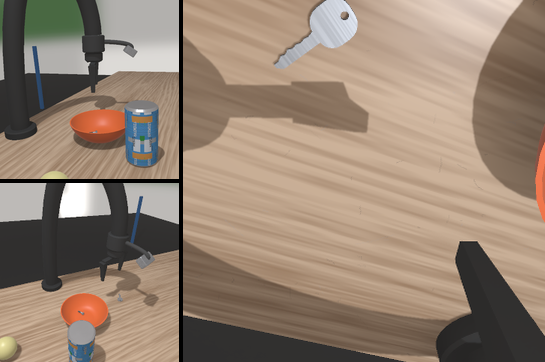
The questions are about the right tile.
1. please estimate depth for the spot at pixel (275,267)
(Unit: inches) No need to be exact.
11 in.
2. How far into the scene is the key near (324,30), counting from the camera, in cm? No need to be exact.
18 cm.
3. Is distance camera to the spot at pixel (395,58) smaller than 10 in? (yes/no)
Yes.
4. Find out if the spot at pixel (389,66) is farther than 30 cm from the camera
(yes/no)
No.
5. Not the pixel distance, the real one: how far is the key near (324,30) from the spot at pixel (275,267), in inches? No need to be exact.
7 in.
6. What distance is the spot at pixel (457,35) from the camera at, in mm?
195 mm.
